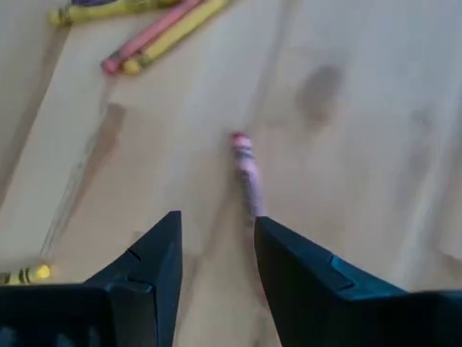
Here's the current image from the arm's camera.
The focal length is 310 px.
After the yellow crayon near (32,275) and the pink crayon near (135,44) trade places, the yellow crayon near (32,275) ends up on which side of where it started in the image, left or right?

right

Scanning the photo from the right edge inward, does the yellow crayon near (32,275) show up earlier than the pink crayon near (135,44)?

no

